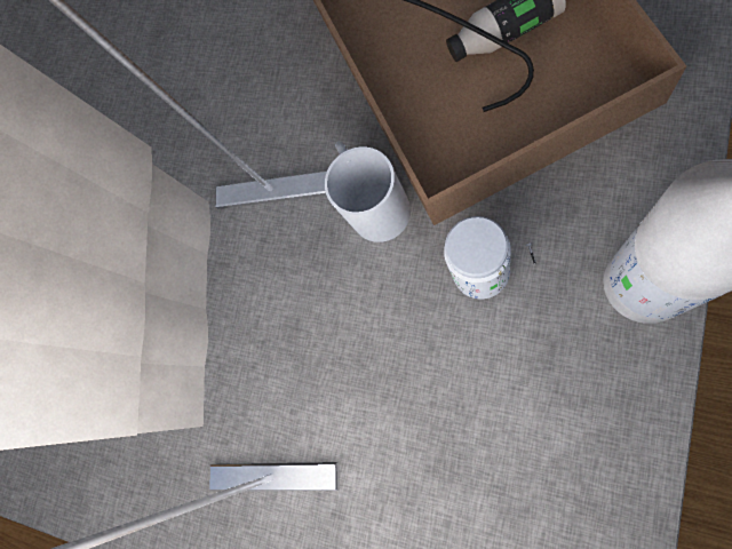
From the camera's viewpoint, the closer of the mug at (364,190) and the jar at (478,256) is the jar.
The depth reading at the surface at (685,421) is 56.7 centimetres.
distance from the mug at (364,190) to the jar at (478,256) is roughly 22.2 centimetres
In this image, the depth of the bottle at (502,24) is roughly 65.4 centimetres.
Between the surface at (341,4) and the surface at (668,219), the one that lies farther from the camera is the surface at (341,4).
